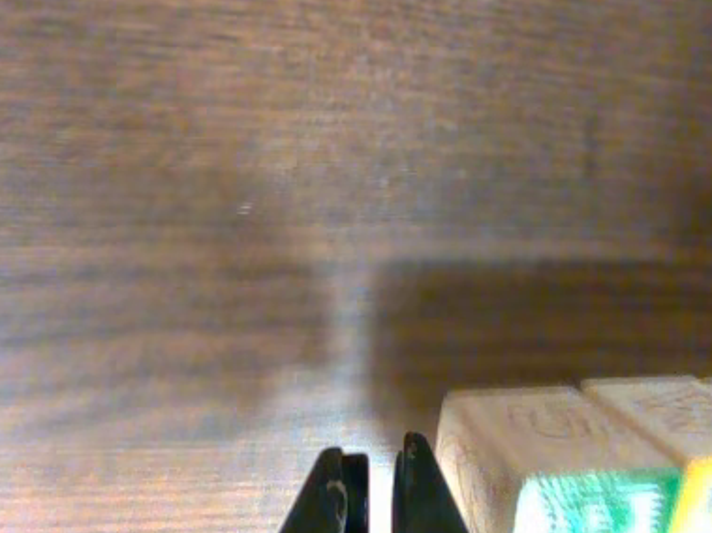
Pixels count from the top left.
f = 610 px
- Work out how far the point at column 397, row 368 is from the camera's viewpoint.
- 0.115 m
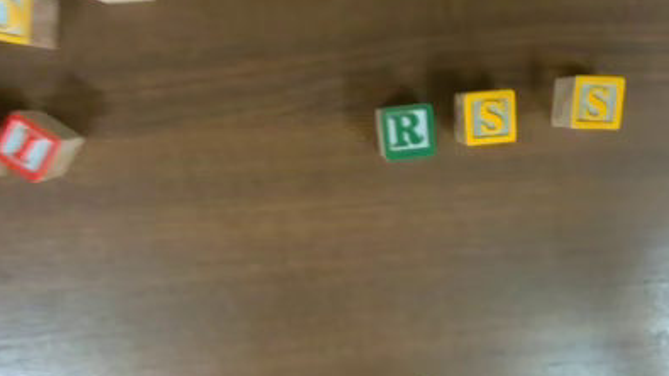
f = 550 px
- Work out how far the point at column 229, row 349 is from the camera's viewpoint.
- 0.378 m
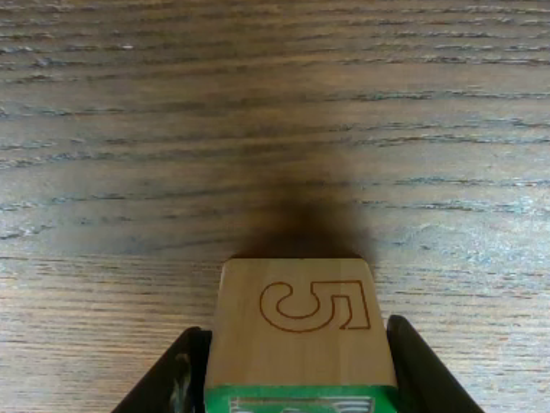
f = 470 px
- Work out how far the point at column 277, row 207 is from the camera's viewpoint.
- 0.091 m
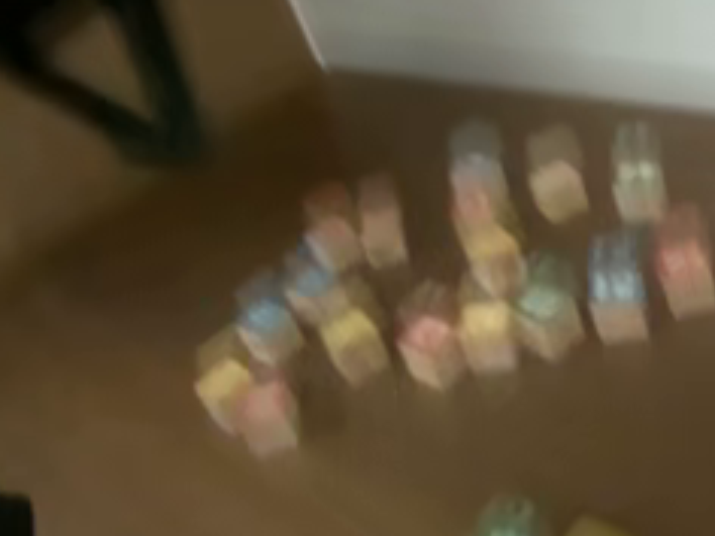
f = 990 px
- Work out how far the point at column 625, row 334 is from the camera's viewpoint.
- 0.600 m
